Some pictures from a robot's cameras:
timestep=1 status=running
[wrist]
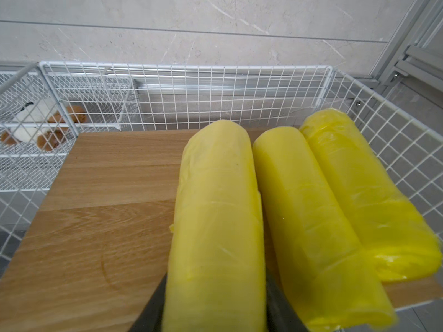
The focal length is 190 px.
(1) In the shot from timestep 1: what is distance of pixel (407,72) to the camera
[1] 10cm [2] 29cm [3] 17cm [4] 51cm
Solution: 2
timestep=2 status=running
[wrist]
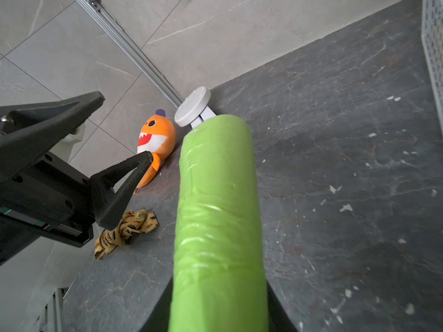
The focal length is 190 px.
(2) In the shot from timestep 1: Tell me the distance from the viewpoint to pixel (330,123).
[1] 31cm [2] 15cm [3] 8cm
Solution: 2
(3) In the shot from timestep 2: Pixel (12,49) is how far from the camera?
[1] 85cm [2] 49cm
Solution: 2
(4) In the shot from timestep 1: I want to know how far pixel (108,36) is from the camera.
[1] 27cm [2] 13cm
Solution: 1
